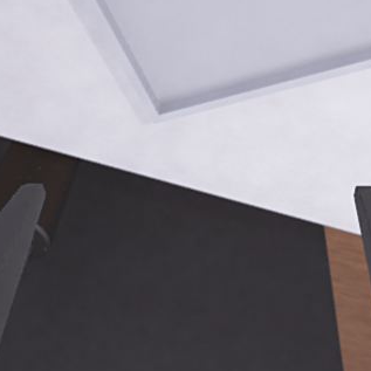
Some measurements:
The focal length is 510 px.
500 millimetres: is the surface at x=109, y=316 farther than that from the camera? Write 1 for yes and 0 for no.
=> 1
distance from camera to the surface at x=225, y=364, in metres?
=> About 0.675 metres.
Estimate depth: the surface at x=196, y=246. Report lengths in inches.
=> I'd say 30.9 inches.
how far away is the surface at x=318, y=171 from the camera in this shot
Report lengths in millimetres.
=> The depth is 496 millimetres.
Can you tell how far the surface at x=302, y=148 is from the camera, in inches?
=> Estimated at 18.8 inches.
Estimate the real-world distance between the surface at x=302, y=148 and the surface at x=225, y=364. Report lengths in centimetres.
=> About 33.6 centimetres, straight-line.
